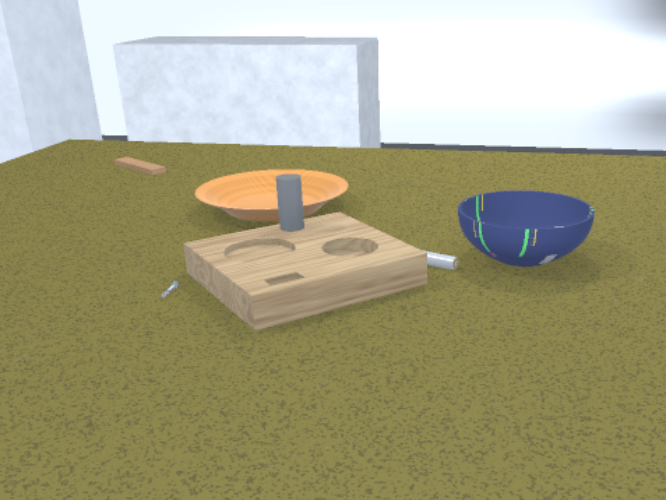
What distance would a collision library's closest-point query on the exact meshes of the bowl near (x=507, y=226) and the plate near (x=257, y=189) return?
0.145 m.
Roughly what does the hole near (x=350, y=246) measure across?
0.043 m.
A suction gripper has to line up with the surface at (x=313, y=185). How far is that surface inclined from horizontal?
29°.
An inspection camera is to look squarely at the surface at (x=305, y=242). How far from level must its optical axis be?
90°.
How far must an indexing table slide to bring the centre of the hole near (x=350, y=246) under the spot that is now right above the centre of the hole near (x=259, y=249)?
0.068 m.
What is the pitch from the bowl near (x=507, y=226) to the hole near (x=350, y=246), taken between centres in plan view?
0.144 m.
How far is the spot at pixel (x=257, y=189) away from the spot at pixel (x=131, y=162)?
0.225 m.
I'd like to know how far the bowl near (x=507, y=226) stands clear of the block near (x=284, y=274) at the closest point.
0.045 m.
